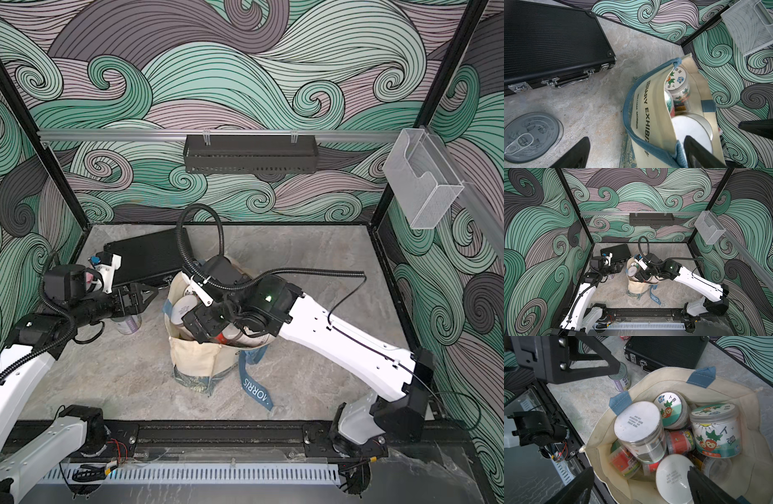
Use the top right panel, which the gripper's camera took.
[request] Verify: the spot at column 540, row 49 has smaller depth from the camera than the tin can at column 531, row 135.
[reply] Nope.
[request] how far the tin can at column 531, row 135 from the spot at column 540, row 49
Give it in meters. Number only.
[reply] 0.181
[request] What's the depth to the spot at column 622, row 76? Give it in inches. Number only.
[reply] 15.8
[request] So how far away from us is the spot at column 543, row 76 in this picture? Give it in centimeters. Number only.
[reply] 21.5
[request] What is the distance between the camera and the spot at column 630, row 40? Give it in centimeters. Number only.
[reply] 50.7
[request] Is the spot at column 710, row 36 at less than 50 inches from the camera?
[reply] Yep.
